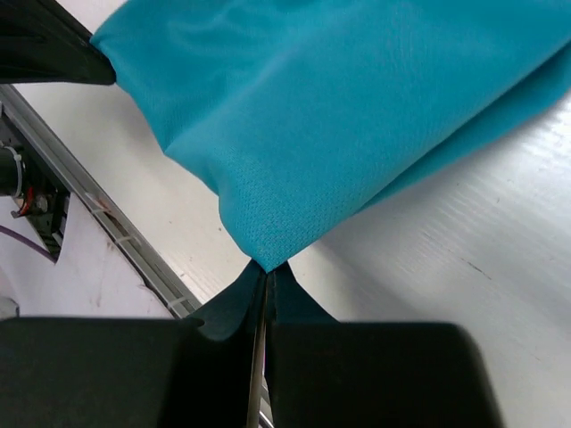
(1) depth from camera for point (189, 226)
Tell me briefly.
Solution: The z-distance from the camera to point (189, 226) is 0.287m.
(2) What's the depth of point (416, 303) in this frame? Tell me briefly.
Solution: The depth at point (416, 303) is 0.186m.
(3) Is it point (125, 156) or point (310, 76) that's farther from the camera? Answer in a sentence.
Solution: Of point (125, 156) and point (310, 76), the camera is farther from point (125, 156).
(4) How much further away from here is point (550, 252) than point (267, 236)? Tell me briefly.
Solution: The front-to-back separation from point (267, 236) back to point (550, 252) is 0.026m.
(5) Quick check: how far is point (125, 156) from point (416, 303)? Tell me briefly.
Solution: The Euclidean distance from point (125, 156) to point (416, 303) measures 0.286m.
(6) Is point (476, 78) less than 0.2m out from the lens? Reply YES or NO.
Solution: YES
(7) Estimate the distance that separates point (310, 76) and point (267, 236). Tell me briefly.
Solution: Point (310, 76) and point (267, 236) are 0.080m apart.
